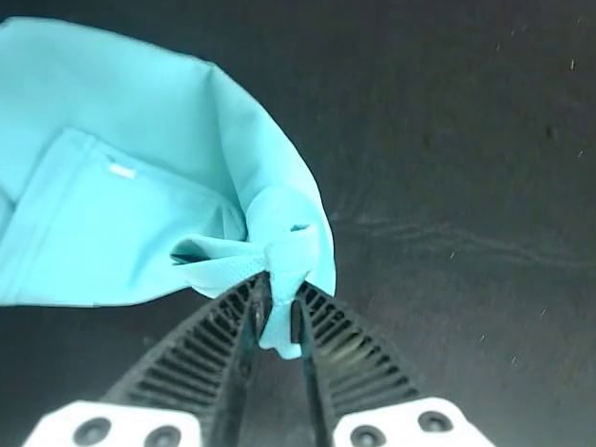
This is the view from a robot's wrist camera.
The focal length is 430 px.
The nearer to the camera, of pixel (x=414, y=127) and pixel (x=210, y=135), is pixel (x=210, y=135).
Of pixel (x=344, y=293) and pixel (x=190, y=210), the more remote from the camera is pixel (x=344, y=293).
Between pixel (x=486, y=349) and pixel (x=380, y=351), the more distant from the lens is pixel (x=486, y=349).
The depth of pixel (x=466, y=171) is 32.5 centimetres.
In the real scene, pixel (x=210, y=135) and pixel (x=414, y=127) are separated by 15.4 centimetres, point to point.
